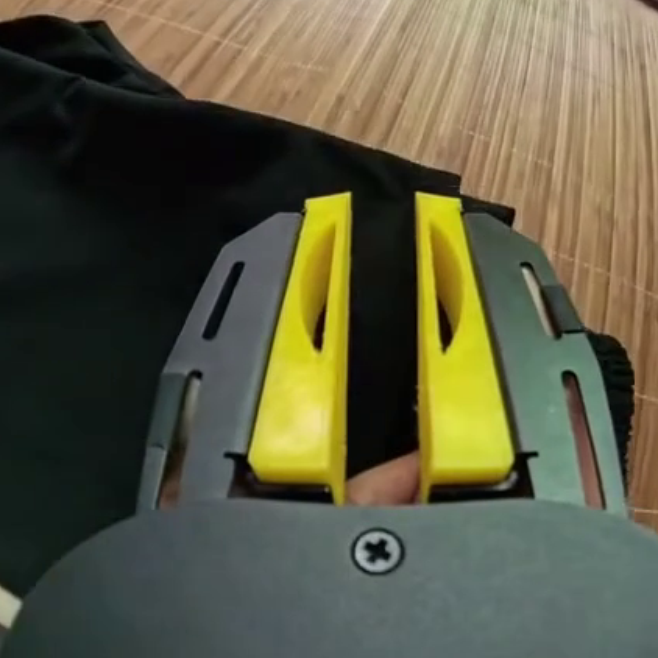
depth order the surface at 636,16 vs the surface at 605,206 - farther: The surface at 636,16
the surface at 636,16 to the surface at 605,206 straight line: 28 cm
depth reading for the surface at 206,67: 24 cm
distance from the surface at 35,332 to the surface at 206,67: 19 cm
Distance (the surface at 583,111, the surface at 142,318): 33 cm
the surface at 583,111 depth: 27 cm
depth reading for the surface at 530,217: 24 cm
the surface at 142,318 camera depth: 20 cm
